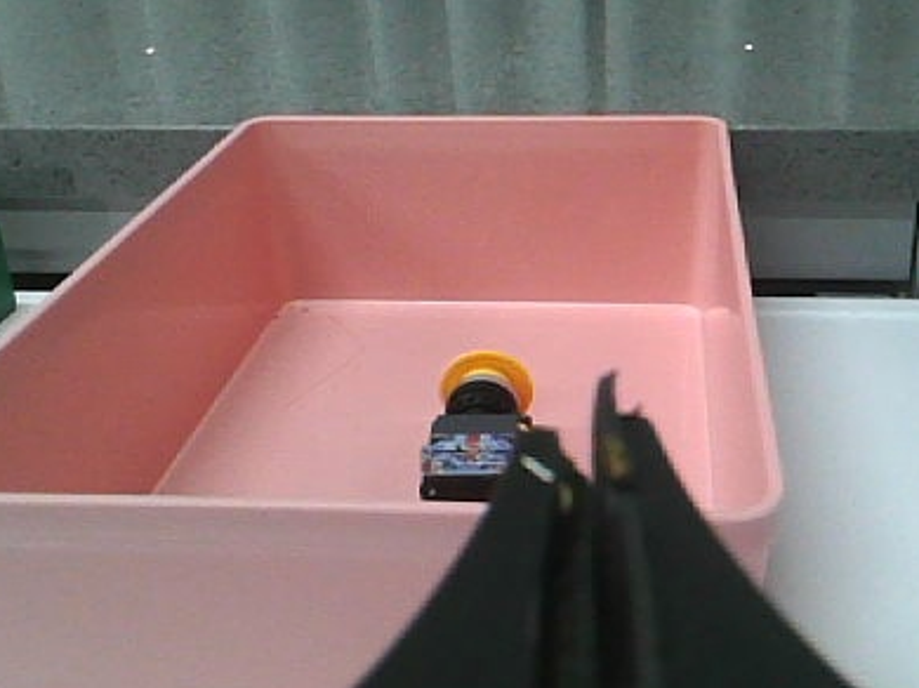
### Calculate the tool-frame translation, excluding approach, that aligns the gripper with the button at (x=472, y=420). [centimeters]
left 4.0 centimeters, down 16.4 centimeters

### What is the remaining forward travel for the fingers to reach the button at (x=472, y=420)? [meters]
about 0.286 meters

